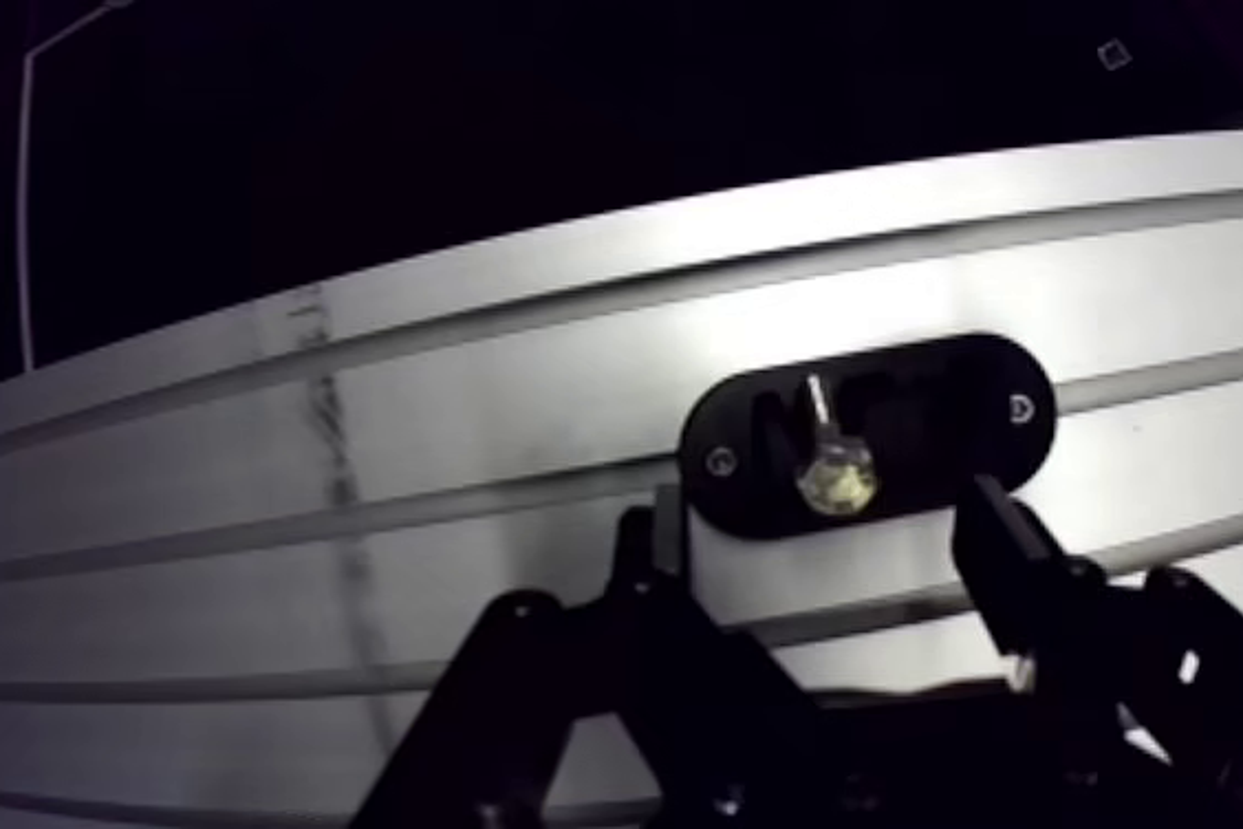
What's the minimum gripper opening that fits around the black oval holder? In m, please. Roughly is fine.
Roughly 0.05 m.
what length is the black oval holder
In m, please. Roughly is fine.
Roughly 0.10 m.
Where along the depth axis is the black oval holder, counting from the camera? In m, please. Roughly is fine.
Roughly 0.21 m.
